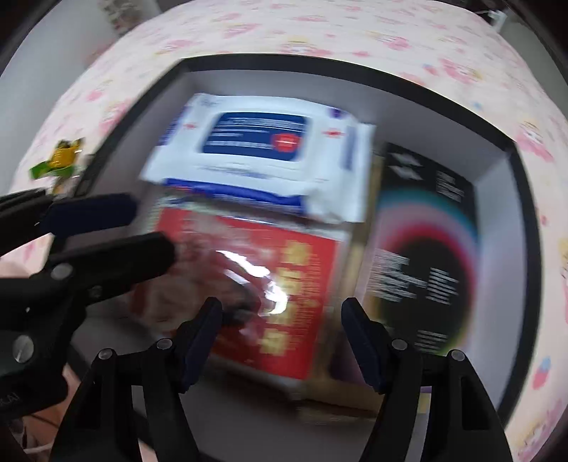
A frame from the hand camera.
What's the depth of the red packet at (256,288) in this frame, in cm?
13.3 centimetres

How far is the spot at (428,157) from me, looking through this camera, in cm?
14.8 centimetres

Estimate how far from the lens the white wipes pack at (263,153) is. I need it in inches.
5.7 inches

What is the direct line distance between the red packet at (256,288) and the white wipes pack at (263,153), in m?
0.092 metres

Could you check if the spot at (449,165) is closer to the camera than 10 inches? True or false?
true

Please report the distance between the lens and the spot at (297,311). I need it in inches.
5.1 inches

